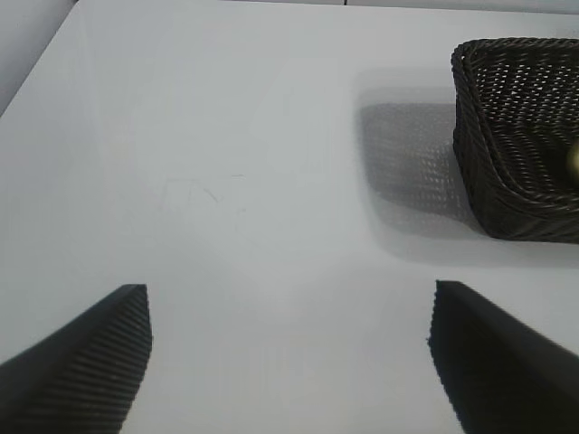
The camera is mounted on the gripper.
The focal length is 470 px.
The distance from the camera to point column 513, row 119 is 50 cm.
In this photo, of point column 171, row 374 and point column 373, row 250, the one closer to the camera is point column 171, row 374.
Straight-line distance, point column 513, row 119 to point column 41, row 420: 52 cm.
